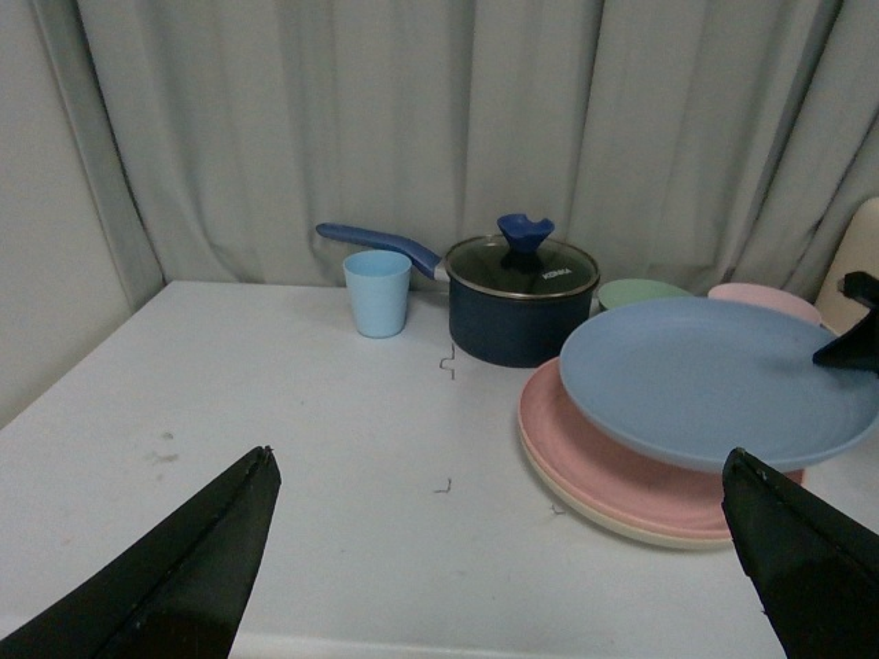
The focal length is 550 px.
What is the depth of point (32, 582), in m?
0.36
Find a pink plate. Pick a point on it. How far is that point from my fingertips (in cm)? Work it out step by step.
Where the fingertips would meet: at (486, 453), depth ≈ 10.2 cm
Pink plate: at (654, 501), depth ≈ 41.4 cm
Forward = object depth − fingertip depth = 41.4 − 10.2 = 31.2 cm
Right of the fingertips ≈ 15.5 cm
Down from the fingertips ≈ 10.3 cm
Distance = √(forward² + right² + down²) = √(31.2² + 15.5² + 10.3²) = 36.3 cm
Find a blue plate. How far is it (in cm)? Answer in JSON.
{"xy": [688, 378], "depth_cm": 44.1}
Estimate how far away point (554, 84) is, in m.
0.57
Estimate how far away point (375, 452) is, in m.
0.47
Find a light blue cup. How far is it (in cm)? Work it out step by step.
Pixel: (374, 319)
Edges: (377, 250), (377, 337)
Size in the image = 337 − 250 = 87 px
Real size ≈ 10.2 cm
Depth = focal length × real size / size in the image = 550 × 10.2 / 87 = 64.5 cm
